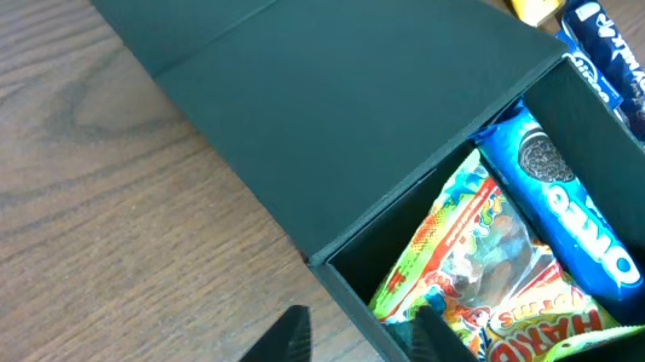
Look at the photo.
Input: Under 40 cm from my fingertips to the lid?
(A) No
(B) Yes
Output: B
